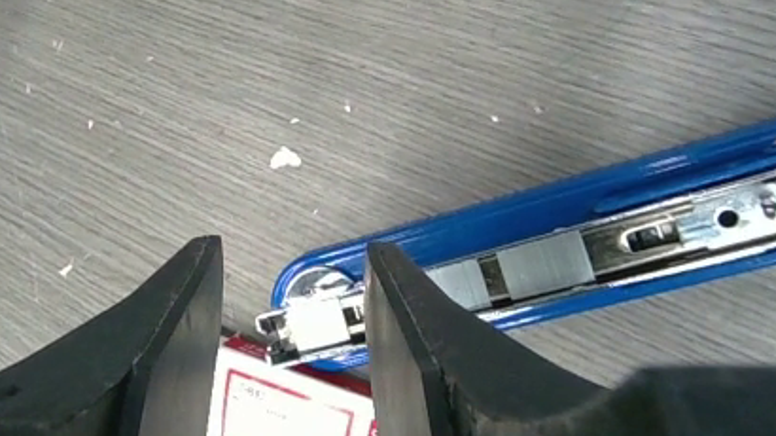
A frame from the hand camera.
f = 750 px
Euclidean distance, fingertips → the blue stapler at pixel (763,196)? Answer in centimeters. 10.0 cm
